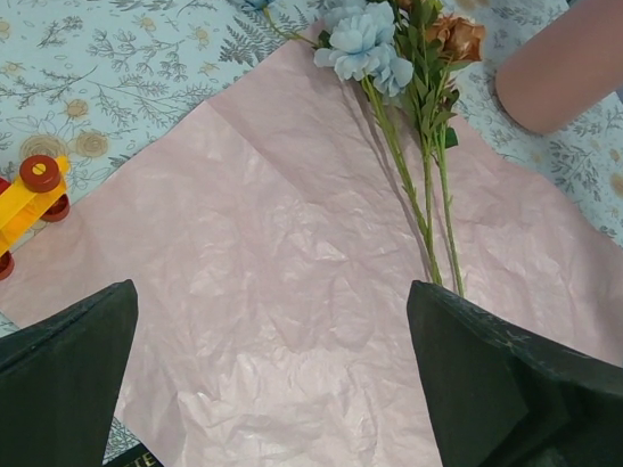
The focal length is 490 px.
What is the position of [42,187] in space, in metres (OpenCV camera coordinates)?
(-0.197, -0.034, 0.346)

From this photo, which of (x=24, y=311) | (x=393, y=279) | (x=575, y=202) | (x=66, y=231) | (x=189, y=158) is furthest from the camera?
(x=575, y=202)

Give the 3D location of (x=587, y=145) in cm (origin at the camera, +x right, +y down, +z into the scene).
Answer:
(40.2, -12.9, 73.9)

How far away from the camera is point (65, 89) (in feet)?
1.444

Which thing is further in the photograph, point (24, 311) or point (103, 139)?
point (103, 139)

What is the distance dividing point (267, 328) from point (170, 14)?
1.158ft

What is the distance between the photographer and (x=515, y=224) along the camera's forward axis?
594 millimetres

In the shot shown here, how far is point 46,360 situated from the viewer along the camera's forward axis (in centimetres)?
8.8

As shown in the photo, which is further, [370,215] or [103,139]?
[370,215]

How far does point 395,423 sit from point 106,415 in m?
0.378

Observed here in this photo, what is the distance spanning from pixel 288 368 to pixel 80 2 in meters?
0.416

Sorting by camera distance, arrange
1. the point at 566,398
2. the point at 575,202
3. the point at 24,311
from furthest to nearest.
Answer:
the point at 575,202 > the point at 24,311 > the point at 566,398

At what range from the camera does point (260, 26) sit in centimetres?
56.7

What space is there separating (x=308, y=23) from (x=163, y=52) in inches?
7.63

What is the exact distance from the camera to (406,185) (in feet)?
1.767

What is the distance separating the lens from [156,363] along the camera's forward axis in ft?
1.265

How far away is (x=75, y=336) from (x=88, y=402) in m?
0.018

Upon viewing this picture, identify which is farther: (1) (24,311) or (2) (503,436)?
(1) (24,311)

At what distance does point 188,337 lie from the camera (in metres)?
0.403

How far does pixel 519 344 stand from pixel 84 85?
1.526 feet

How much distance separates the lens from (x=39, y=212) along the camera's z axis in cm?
36.6

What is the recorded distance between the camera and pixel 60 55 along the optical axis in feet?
1.478

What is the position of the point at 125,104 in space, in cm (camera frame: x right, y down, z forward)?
(-17.9, -12.5, 46.0)
